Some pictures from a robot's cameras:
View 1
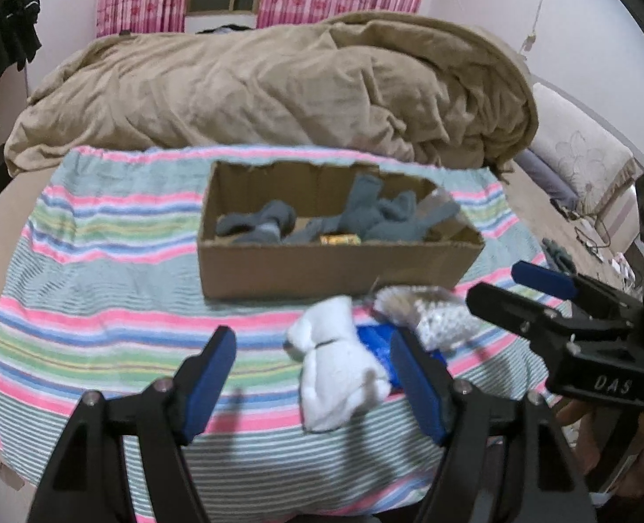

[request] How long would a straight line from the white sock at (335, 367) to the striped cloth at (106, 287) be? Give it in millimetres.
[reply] 205
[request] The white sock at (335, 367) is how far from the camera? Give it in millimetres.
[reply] 152
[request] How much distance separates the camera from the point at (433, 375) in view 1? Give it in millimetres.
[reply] 82
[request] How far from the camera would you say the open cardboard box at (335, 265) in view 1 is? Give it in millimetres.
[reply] 201
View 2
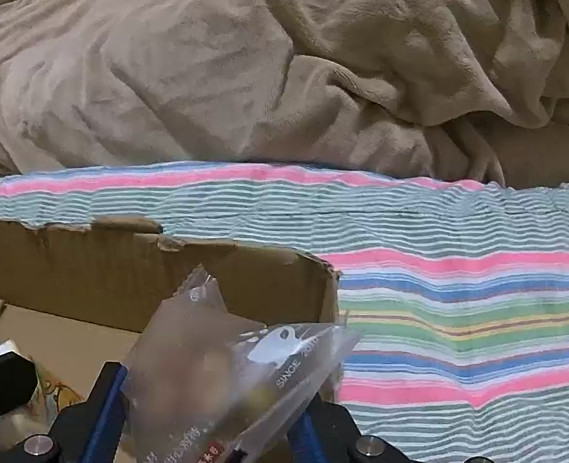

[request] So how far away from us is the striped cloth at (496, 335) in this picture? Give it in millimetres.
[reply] 215
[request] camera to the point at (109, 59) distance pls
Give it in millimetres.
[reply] 317
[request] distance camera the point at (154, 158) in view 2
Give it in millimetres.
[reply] 325
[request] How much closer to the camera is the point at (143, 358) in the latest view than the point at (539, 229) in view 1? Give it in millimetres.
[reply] 453
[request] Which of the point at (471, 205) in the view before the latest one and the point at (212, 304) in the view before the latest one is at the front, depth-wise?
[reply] point at (212, 304) in the view before the latest one
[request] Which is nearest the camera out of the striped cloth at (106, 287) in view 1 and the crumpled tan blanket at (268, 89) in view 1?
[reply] striped cloth
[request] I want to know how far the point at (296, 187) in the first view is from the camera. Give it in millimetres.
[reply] 279
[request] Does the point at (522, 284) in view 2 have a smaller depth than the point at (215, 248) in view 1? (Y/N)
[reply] N
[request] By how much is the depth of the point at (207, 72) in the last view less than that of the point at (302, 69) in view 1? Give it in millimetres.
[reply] 70
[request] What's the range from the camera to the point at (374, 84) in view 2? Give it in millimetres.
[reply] 294
